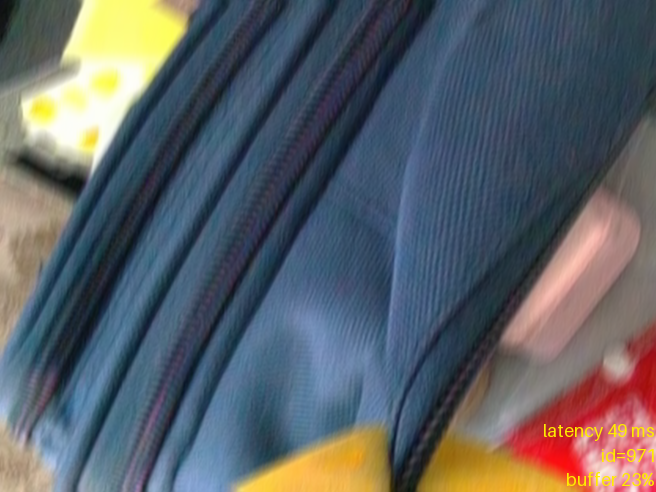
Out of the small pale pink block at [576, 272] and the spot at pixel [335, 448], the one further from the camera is the small pale pink block at [576, 272].
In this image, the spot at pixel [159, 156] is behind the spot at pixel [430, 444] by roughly 5.5cm.
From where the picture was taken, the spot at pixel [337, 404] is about 11.7cm away.
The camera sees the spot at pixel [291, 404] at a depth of 12.1cm.
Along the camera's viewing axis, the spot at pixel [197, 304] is 12.2cm out.
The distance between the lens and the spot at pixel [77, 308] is 14.0cm.
